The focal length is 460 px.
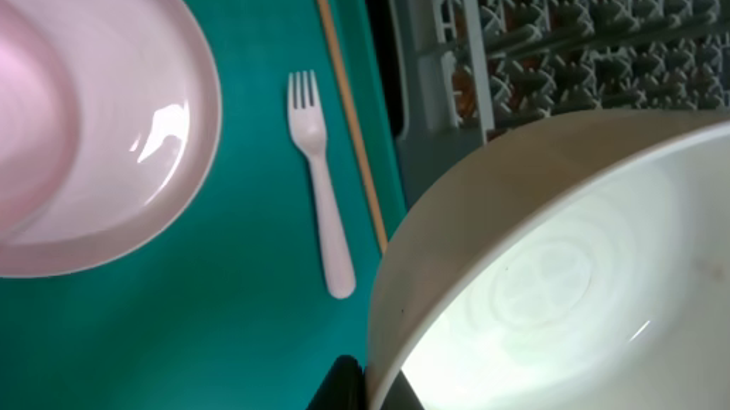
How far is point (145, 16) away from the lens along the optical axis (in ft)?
0.867

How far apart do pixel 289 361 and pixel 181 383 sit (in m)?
0.072

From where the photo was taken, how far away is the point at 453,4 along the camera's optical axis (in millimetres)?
267

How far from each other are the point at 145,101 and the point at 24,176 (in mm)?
74

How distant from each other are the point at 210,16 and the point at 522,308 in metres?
0.258

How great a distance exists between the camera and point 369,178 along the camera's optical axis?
0.341 meters

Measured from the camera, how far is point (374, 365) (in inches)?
3.19

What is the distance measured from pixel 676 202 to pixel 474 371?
70 millimetres

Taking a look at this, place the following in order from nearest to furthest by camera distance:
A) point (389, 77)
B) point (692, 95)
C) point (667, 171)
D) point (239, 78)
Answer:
point (667, 171), point (239, 78), point (389, 77), point (692, 95)

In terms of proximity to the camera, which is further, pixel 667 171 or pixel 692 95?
pixel 692 95

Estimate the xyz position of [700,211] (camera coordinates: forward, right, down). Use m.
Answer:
(0.113, 0.083, 0.002)

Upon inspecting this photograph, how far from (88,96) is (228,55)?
0.084m

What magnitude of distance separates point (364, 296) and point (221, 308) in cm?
10.4

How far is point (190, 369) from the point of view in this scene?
0.962 ft

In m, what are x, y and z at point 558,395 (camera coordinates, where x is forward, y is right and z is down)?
(0.136, 0.058, 0.057)

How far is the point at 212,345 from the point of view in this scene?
29.9cm

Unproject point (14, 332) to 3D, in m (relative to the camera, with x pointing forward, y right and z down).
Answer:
(0.250, -0.193, 0.071)

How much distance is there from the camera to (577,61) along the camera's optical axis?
1.368 feet

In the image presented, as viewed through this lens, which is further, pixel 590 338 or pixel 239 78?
pixel 239 78

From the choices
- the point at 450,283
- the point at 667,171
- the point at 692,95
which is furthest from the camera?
the point at 692,95

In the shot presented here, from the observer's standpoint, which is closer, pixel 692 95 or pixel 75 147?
pixel 75 147

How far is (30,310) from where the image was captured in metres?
0.253

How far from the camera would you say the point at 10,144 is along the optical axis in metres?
0.240
